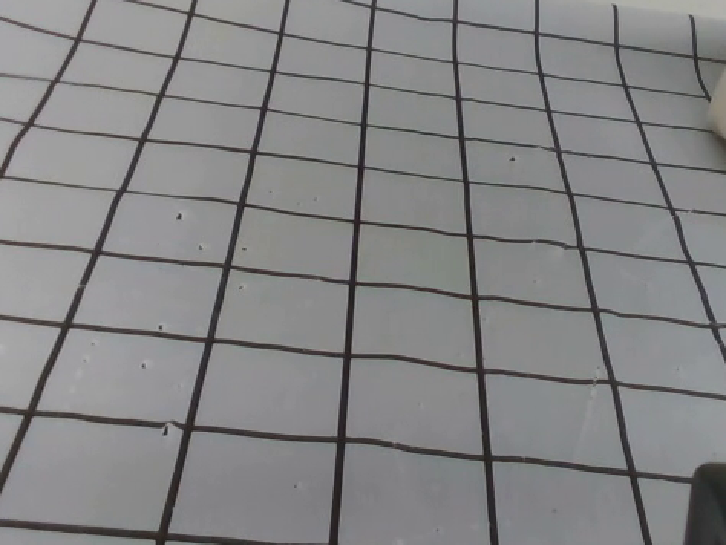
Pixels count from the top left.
<question>How far off is the spot at pixel (688, 247) from whoever took this picture, in inches? Digits only.</question>
<answer>19.9</answer>
<question>Is the spot at pixel (16, 358) farther from the camera than the spot at pixel (97, 233), or is it the other way around?</question>
<answer>spot at pixel (97, 233)</answer>
<question>What distance separates the spot at pixel (163, 212) from the camera, in inches? Digits only.</question>
<answer>17.9</answer>
<question>For this image, is the camera closer to the spot at pixel (486, 279) or not, when compared with the spot at pixel (697, 535)?</question>
<answer>No.</answer>
<question>At what distance from the camera does the spot at pixel (628, 109) appear, in inches? Digits only.</question>
<answer>24.1</answer>
